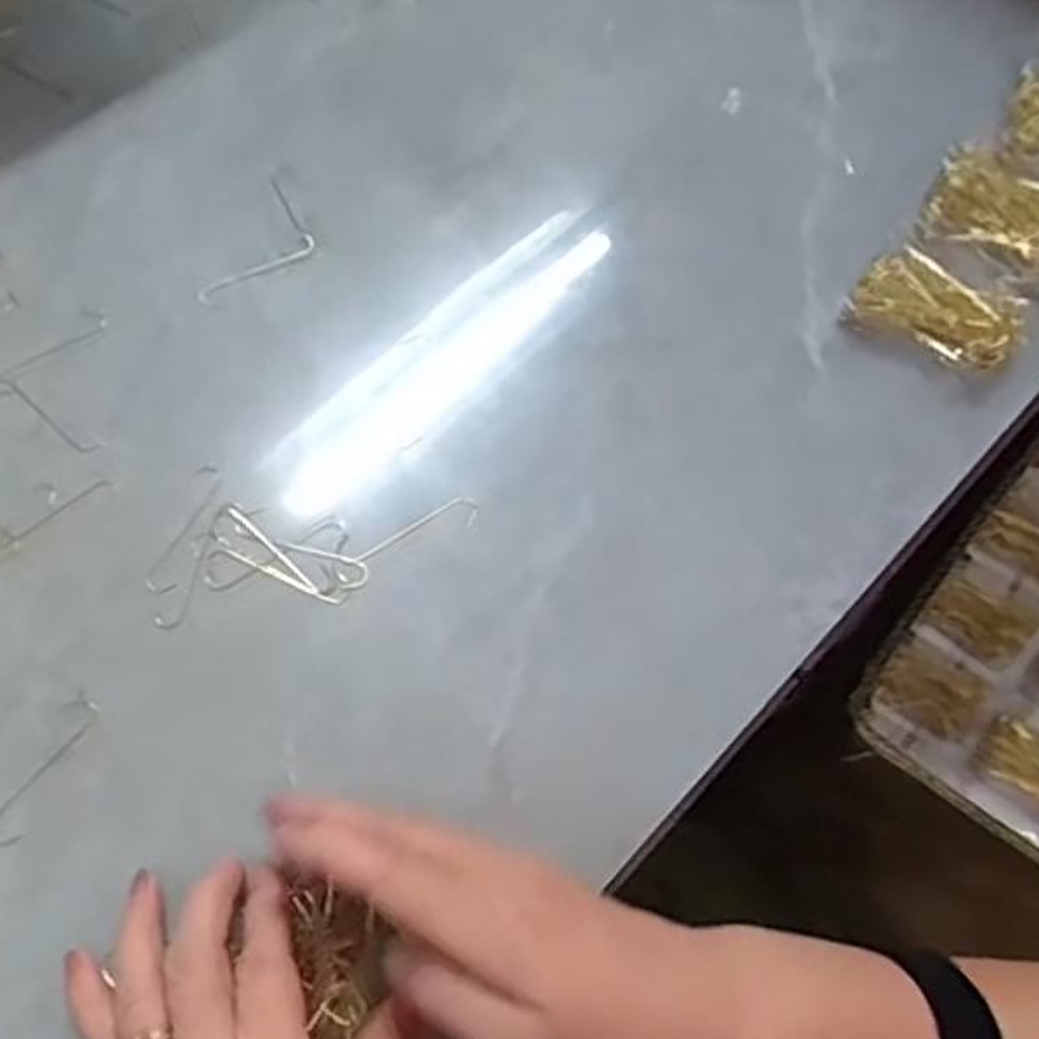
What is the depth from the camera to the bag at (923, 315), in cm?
46.2
